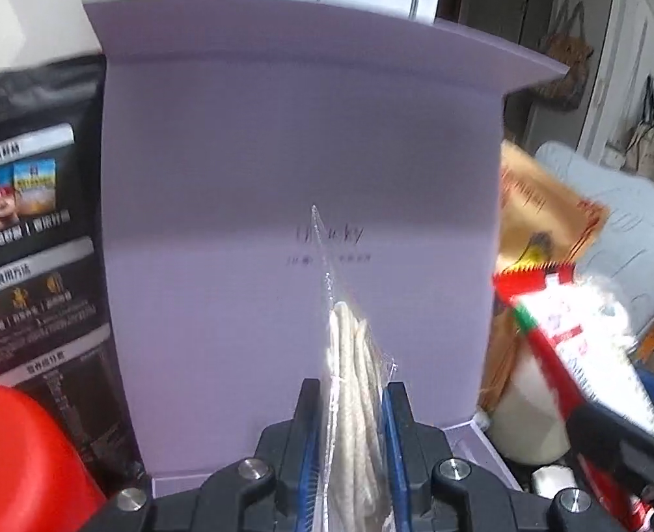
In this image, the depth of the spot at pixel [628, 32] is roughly 1206 mm.
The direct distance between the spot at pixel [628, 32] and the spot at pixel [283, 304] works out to 2044 mm.
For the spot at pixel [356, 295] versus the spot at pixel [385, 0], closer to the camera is the spot at pixel [356, 295].
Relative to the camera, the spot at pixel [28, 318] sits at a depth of 149 mm.
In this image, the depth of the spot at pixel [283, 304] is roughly 198 mm.
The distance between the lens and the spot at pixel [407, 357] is 227 mm.
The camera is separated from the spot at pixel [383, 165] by 200 mm.
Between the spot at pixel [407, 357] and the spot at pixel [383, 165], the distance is 110 mm.
